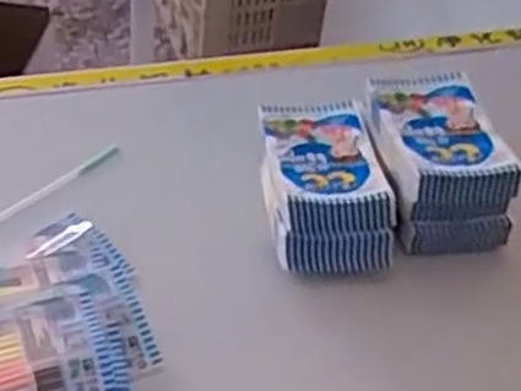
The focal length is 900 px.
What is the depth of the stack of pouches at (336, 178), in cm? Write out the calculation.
Edges: (327, 104), (327, 277)
Actual size: about 11.3 cm
Size in pixels = 277 - 104 = 173 px
Distance from the camera = focal length * actual size / size in pixels = 900 * 11.3 / 173 = 58.8 cm
